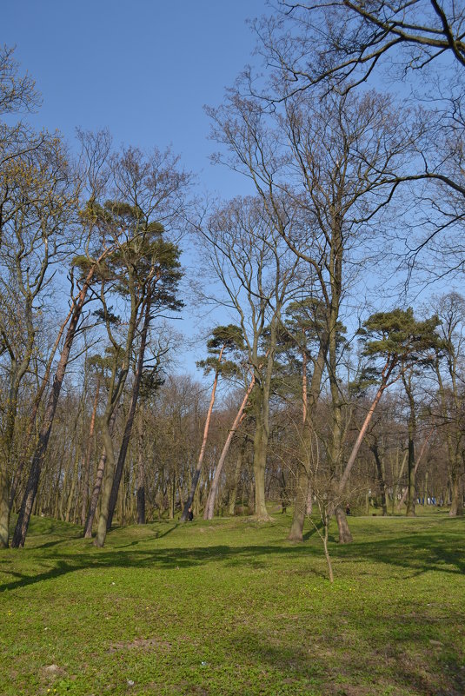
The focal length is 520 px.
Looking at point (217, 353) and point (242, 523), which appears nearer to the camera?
point (242, 523)

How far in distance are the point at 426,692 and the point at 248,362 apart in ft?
68.0

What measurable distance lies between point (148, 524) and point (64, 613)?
20444 millimetres

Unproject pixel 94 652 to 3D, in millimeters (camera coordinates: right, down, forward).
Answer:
(-1393, 3074, 5219)

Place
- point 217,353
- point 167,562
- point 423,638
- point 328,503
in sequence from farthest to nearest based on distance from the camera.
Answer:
point 217,353
point 167,562
point 328,503
point 423,638

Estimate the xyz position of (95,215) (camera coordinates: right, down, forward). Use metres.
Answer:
(-3.49, -3.36, 13.17)

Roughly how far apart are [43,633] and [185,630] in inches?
62.9

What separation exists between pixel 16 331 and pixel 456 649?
36.5 feet

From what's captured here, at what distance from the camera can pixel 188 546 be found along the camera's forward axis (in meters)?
16.5

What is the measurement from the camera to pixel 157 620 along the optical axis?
21.0 ft

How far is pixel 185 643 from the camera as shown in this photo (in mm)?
5551

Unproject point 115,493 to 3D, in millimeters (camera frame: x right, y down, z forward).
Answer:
(-5738, 7099, 25328)

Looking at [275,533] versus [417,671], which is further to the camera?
[275,533]

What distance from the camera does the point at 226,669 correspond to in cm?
482

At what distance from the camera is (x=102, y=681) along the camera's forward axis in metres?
4.54

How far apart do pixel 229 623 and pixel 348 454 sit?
3630 centimetres

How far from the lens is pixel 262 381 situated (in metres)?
22.9

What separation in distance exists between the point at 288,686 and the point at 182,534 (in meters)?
17.8

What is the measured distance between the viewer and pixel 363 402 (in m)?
36.4

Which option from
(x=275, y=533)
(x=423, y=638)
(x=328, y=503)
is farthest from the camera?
(x=275, y=533)

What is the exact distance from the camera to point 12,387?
1278 centimetres

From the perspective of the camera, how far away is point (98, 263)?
1639cm
